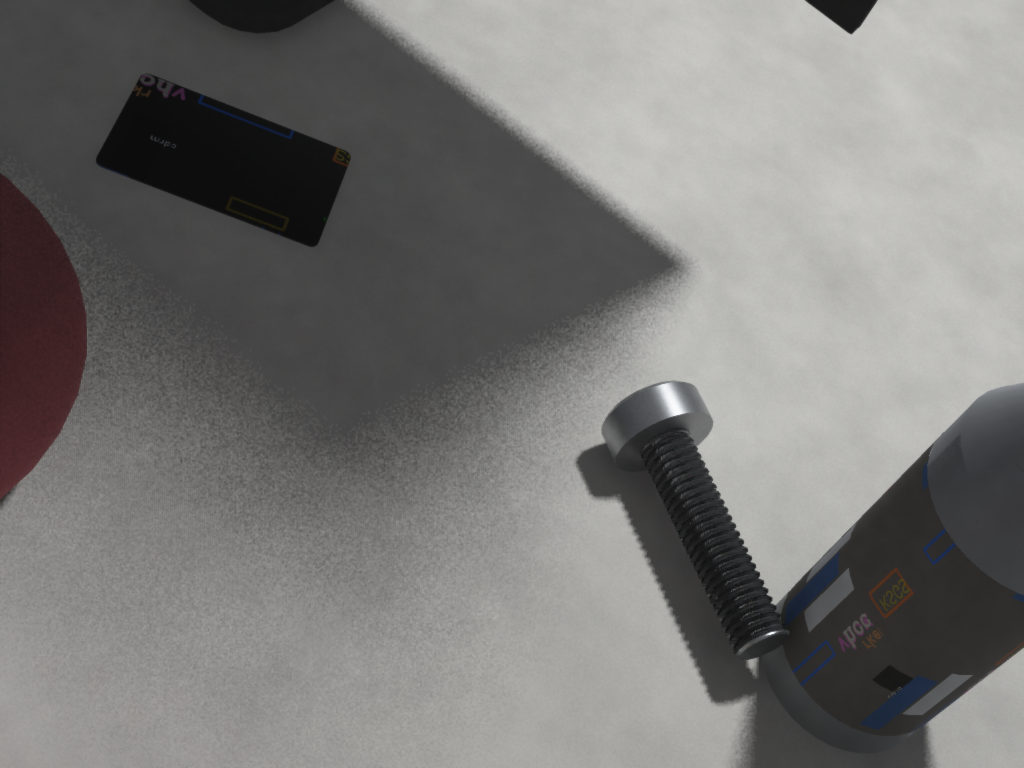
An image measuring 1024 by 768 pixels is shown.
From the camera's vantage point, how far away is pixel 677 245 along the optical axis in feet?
2.14

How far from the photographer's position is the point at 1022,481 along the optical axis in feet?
1.43

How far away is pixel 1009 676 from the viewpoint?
1.895 feet

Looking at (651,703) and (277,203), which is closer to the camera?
(651,703)

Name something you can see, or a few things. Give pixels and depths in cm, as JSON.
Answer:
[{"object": "card", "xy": [225, 159], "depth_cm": 59.6}]

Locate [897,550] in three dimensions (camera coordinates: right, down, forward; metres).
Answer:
(0.116, 0.050, 0.475)

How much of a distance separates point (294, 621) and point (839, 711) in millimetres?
181

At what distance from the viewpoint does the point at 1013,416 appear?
1.454ft

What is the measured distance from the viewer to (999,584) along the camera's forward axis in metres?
0.45

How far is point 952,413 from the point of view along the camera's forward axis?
25.55 inches

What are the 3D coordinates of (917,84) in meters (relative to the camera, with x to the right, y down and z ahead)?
(0.200, -0.148, 0.778)

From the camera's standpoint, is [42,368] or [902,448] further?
[902,448]

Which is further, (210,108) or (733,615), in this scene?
(210,108)

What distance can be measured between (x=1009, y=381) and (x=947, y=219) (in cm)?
9.1

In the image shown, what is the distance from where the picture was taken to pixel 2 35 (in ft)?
1.95

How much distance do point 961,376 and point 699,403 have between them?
0.17m

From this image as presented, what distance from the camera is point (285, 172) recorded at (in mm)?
602

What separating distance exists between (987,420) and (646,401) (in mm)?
133
